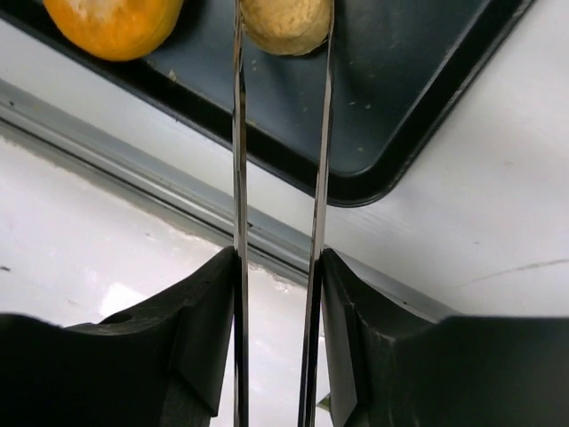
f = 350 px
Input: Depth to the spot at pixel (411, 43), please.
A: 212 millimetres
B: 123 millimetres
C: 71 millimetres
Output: A
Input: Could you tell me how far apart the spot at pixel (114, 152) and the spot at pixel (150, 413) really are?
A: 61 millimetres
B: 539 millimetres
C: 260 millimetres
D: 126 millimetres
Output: C
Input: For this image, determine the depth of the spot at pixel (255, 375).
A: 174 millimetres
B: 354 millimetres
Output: B
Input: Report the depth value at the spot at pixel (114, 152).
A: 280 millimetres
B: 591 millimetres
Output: A
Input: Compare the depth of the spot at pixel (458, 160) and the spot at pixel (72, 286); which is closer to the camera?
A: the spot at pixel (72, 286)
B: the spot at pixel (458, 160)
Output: B
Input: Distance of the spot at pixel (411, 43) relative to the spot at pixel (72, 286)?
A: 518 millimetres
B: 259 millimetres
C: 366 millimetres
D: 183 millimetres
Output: C
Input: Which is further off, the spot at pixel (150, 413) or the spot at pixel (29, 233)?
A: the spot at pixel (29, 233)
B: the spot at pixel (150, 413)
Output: A
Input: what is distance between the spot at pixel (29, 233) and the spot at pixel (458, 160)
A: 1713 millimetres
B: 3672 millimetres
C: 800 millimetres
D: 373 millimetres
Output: D
